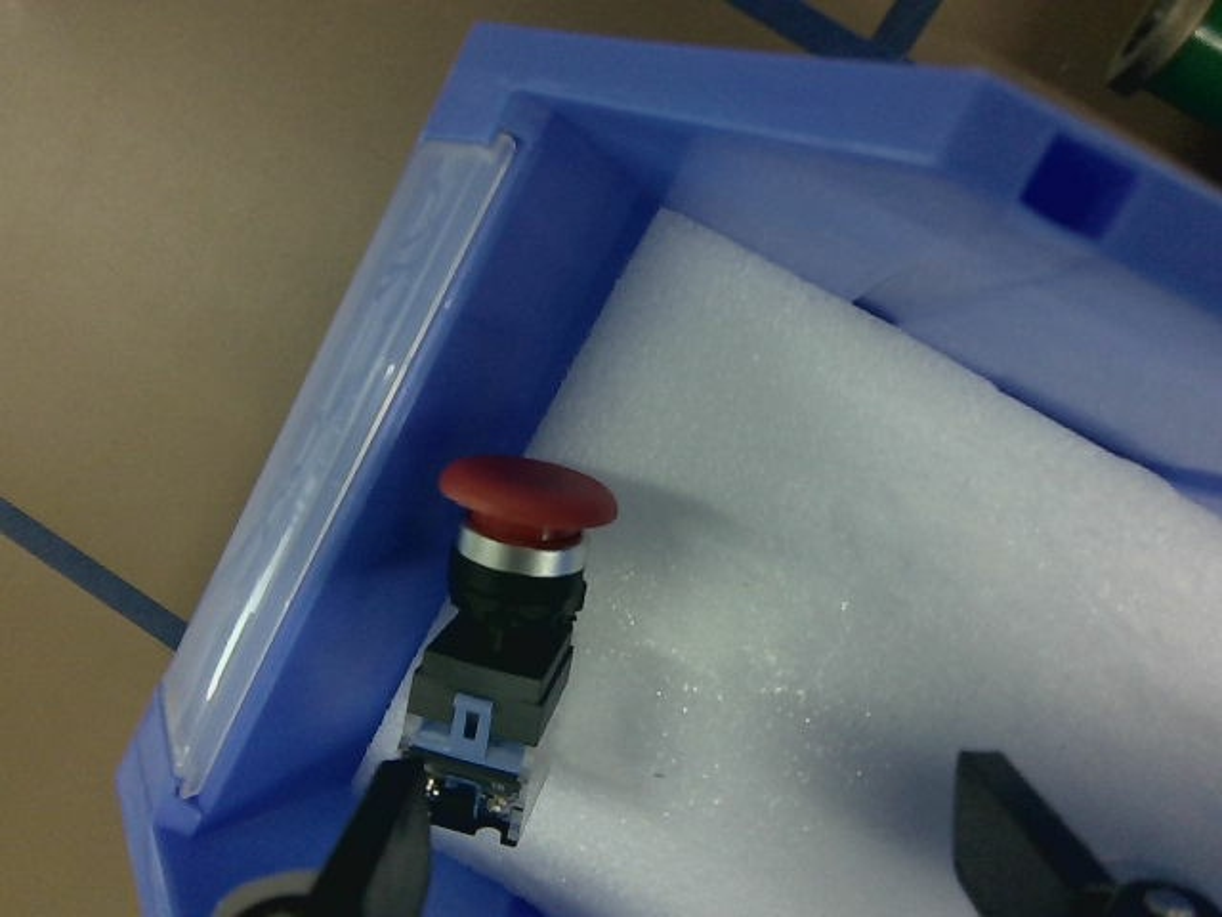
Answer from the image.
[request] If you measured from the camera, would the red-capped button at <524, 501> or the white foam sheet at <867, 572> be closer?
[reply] red-capped button
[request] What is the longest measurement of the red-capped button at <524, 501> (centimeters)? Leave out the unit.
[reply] 3.6
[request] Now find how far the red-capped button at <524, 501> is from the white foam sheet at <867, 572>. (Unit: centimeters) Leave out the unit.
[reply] 8.7
